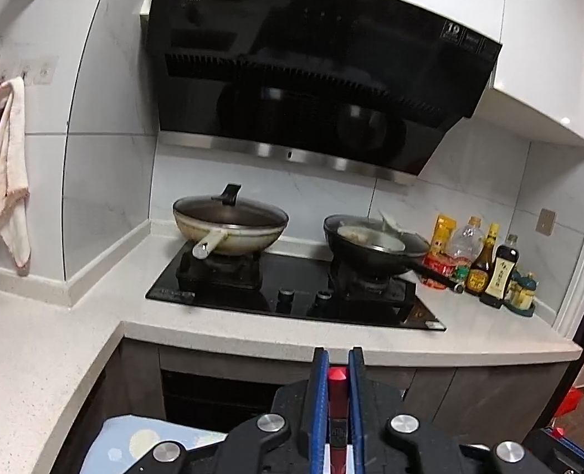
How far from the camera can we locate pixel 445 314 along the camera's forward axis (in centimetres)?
92.3

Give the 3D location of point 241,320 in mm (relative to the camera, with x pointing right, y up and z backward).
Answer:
(-113, -181, -725)

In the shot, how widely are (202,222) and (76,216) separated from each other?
30.9 centimetres

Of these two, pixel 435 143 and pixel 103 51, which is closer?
pixel 103 51

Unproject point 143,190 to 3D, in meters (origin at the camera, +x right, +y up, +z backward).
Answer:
(-0.504, 0.164, -1.074)

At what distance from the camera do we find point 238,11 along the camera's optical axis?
681 mm

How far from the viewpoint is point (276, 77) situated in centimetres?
86.4

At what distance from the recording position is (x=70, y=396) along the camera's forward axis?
1.296 ft

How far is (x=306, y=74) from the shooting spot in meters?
0.821

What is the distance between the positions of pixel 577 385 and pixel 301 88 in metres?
2.608

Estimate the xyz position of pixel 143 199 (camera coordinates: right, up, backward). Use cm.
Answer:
(-51.1, 13.6, -109.1)

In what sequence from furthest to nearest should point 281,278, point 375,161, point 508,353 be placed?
1. point 375,161
2. point 281,278
3. point 508,353

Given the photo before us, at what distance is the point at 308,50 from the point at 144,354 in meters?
0.790

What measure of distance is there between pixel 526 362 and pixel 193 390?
88.6 centimetres

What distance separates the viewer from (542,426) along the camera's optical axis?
88.8cm

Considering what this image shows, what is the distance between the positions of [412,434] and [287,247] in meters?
1.152

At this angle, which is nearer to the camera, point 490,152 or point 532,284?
point 532,284

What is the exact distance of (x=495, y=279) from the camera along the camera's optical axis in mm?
1022

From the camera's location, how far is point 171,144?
43.84 inches

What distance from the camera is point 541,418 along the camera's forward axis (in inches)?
34.32

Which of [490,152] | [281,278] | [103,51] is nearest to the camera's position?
[103,51]

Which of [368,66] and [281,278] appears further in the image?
[281,278]

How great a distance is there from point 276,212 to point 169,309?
0.403 metres
